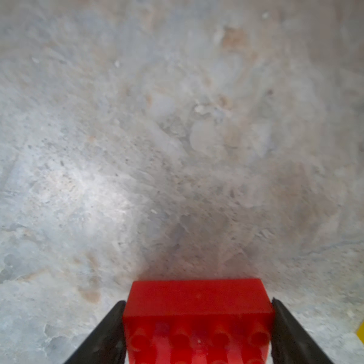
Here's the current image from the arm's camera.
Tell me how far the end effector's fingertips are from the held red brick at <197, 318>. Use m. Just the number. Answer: 0.013
